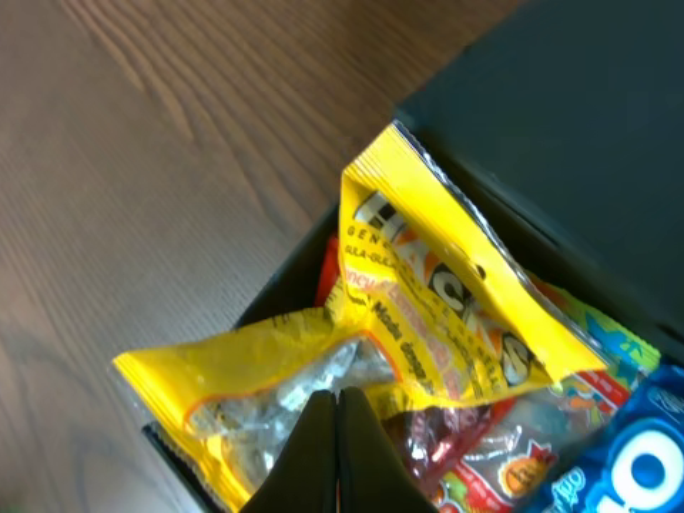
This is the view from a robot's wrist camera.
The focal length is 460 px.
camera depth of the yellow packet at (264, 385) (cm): 15.3
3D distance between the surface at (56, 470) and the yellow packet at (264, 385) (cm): 28.2
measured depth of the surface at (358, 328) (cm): 17.5
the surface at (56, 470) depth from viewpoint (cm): 33.3
